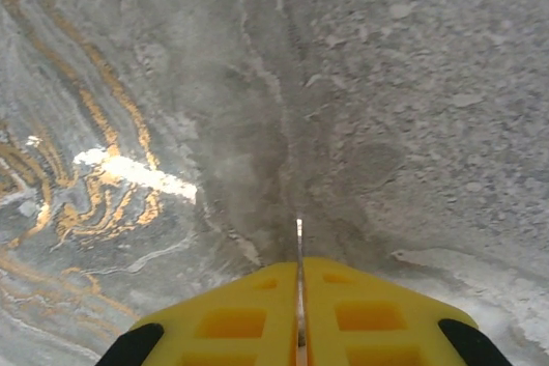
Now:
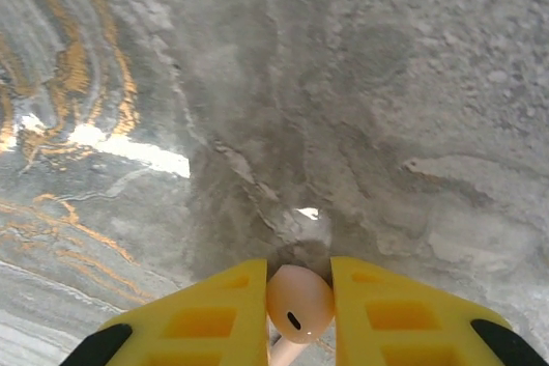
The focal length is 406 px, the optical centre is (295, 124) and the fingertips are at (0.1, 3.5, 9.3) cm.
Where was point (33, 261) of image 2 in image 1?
[54, 325]
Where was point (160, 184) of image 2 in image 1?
[176, 263]
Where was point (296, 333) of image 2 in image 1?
out of view
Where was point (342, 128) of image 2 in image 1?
[339, 223]
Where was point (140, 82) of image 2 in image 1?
[166, 179]
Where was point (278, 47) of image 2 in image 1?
[287, 157]
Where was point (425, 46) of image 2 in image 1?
[413, 161]
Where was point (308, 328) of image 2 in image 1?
out of view
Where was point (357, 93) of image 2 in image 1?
[354, 196]
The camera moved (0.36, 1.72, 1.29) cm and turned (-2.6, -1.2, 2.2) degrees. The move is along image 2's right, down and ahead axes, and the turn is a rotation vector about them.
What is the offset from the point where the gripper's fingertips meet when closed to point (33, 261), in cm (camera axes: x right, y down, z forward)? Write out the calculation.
In image 1: (54, 325)
Lens distortion: small
With the camera's turn undone = (54, 325) rotated by (2.6, 1.2, -2.2) degrees = (78, 309)
Parallax in y = 309 − 261 = 48 px
Pixels from centre = 309 − 124 = 185 px
Depth = (focal length × move down − pixels from centre × move ahead) ÷ parallax = (406 × 1.72 − 185 × 1.29) ÷ 48 = (698.32 − 238.65) ÷ 48 = 459.67 ÷ 48 = 9.6 cm
Right of the camera ≈ -6.3 cm
Down from the camera ≈ 3.3 cm
Offset = (right, down, depth) − fingertips = (-6.3, 3.3, 9.6) − (0.1, 3.5, 9.3) = (-6.4, -0.2, 0.3) cm
Would closing now pinch that exact spot? no
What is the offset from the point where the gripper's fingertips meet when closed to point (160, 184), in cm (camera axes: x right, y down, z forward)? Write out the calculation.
In image 1: (176, 263)
Lens distortion: small
With the camera's turn undone = (176, 263) rotated by (2.6, 1.2, -2.2) degrees = (192, 246)
Parallax in y = 246 − 184 = 62 px
Pixels from centre = 246 − 124 = 122 px
Depth = (focal length × move down − pixels from centre × move ahead) ÷ parallax = (406 × 1.72 − 122 × 1.29) ÷ 62 = (698.32 − 157.38) ÷ 62 = 540.94 ÷ 62 = 8.7 cm
Right of the camera = (x − centre x) × depth ÷ focal length = (160 − 295) × 8.7 ÷ 406 = -2.9 cm
Down from the camera = (y − centre y) × depth ÷ focal length = (184 − 124) × 8.7 ÷ 406 = 1.3 cm
Offset = (right, down, depth) − fingertips = (-2.9, 1.3, 8.7) − (0.1, 3.5, 9.3) = (-3.0, -2.2, -0.6) cm
Would closing now pinch that exact spot? no
